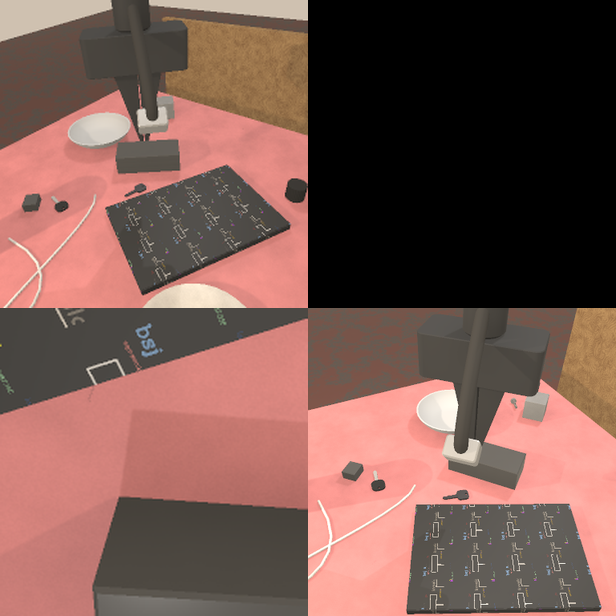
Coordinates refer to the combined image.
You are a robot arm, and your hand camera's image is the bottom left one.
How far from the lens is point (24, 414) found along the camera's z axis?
0.724 feet

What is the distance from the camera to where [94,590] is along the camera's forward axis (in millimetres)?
200

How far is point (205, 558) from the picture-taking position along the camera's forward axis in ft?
0.680

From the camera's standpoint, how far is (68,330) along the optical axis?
193 millimetres
